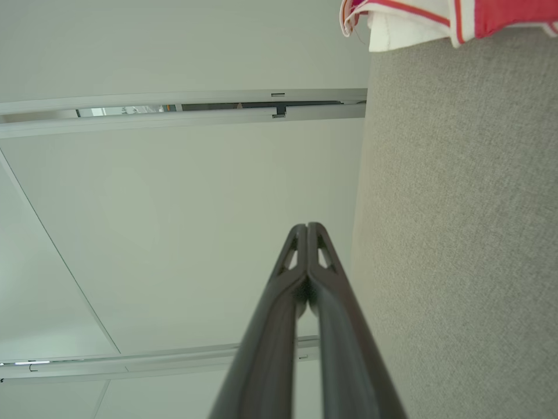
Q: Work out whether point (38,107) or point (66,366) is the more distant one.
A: point (66,366)
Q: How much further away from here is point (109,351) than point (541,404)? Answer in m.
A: 1.158
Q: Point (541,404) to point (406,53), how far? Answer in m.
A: 0.288
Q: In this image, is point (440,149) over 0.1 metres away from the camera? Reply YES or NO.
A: YES
